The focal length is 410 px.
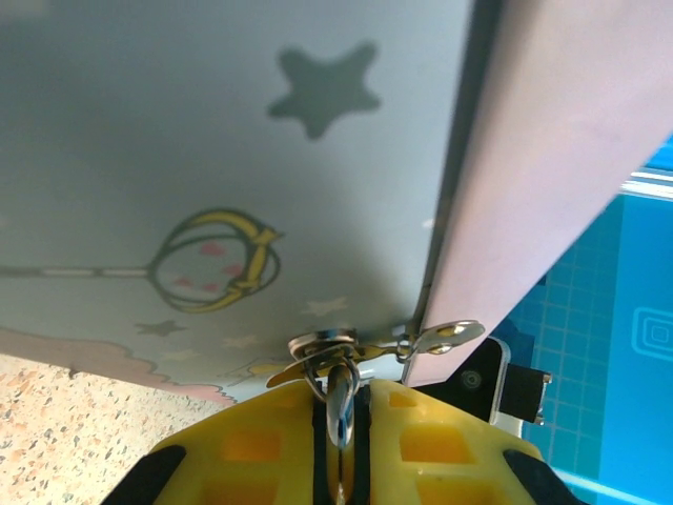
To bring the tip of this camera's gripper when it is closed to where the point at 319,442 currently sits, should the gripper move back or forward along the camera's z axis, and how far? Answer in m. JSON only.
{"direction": "back", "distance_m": 0.027}

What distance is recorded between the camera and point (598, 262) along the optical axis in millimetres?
694

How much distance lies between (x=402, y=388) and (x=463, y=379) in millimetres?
117

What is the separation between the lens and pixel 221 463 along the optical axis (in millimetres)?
60

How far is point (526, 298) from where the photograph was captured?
0.694m

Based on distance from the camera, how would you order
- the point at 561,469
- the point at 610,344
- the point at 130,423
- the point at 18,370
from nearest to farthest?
the point at 18,370, the point at 130,423, the point at 561,469, the point at 610,344

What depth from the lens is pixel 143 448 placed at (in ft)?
0.615

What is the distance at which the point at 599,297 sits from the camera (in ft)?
2.216

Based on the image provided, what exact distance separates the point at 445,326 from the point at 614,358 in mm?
723

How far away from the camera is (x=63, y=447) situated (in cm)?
14.1

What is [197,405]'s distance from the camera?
0.229 metres

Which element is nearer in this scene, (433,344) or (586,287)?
(433,344)

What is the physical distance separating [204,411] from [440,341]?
7.98 inches

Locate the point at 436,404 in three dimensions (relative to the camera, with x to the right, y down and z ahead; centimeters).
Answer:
(1.9, 2.9, 7.7)

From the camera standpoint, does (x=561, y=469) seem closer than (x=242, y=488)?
No

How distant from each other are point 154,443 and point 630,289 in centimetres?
74.7

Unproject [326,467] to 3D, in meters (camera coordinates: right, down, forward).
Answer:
(-0.001, 0.032, 0.061)

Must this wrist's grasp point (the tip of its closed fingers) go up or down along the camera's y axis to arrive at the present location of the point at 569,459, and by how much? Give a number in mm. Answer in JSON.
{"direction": "down", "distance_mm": 276}

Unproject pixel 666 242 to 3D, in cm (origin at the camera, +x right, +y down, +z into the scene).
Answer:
(56.0, -1.6, 68.7)

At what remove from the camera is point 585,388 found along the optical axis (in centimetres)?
63.4

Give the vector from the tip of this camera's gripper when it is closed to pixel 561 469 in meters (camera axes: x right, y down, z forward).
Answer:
(0.333, 0.290, 0.510)

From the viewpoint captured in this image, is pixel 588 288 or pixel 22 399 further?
pixel 588 288

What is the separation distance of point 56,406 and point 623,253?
0.809 m

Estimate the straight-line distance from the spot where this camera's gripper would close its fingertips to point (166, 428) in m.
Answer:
0.150

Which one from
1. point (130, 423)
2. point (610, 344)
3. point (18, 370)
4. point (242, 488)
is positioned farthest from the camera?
point (610, 344)

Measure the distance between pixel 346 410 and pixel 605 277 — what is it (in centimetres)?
77.1

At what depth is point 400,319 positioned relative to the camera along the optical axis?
0.069 m
